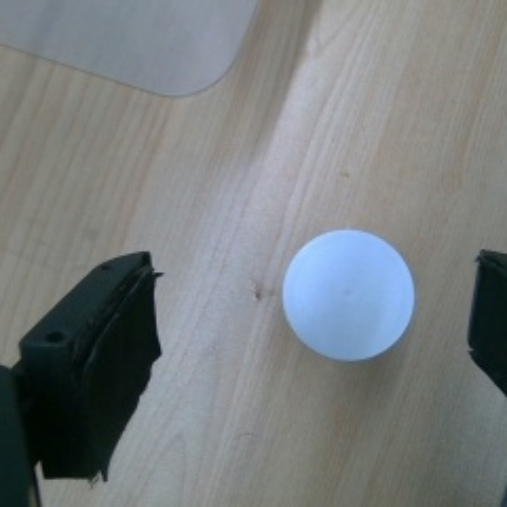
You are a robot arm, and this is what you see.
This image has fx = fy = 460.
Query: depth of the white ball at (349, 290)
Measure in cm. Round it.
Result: 14 centimeters
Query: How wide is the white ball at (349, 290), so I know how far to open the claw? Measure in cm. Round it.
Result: 4 centimeters
